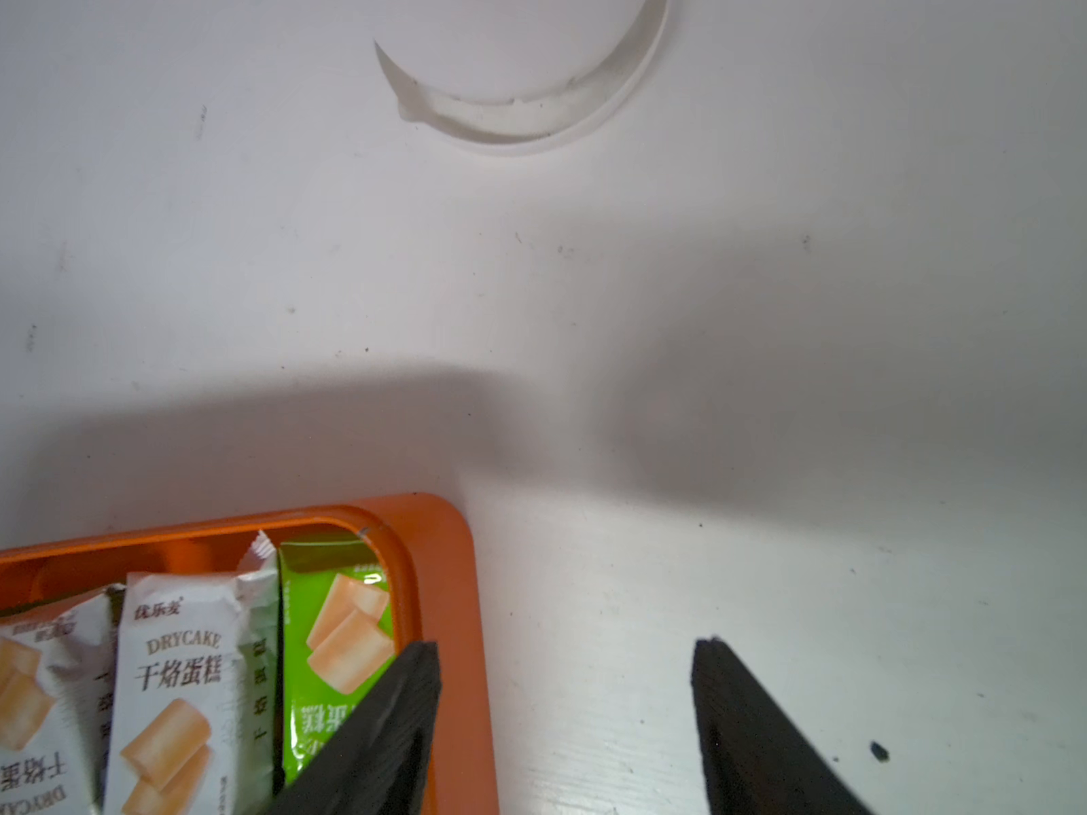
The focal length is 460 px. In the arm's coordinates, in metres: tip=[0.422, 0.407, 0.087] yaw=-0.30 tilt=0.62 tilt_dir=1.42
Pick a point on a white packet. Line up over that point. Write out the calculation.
White packet: pixel (190, 756)
Spot straight below the gripper: (582, 587)
Error right in the picture: about -0.105 m
Error up in the picture: about -0.036 m
Picture right, in the arm's axes = (cos(yaw), sin(yaw)) = (cos(-0.30), sin(-0.30)) = (0.955, -0.296)
Picture up, in the arm's axes = (-sin(yaw), cos(yaw)) = (0.296, 0.955)
Move = error right * picture right + error up * picture up = -0.105 * (0.955, -0.296) + (-0.036) * (0.296, 0.955) = (-0.111, -0.003) m
Target = tip + move = (0.422, 0.407) + (-0.111, -0.003) = (0.311, 0.404) m
Length of the move = sqrt((-0.111)^2 + (-0.003)^2) = 0.111 m
Already lined up (within 0.02 m)? 0.111 >= 0.02, so no
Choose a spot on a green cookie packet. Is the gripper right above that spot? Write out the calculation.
Green cookie packet: pixel (340, 649)
Spot straight below the gripper: (582, 587)
Error right in the picture: about -0.065 m
Error up in the picture: about -0.010 m
Picture right, in the arm's axes = (cos(yaw), sin(yaw)) = (cos(-0.30), sin(-0.30)) = (0.955, -0.296)
Picture up, in the arm's axes = (-sin(yaw), cos(yaw)) = (0.296, 0.955)
Move = error right * picture right + error up * picture up = -0.065 * (0.955, -0.296) + (-0.010) * (0.296, 0.955) = (-0.065, 0.010) m
Target = tip + move = (0.422, 0.407) + (-0.065, 0.010) = (0.357, 0.417) m
Length of the move = sqrt((-0.065)^2 + 0.010^2) = 0.066 m
Lined up (within 0.02 m)? 0.066 >= 0.02, so no
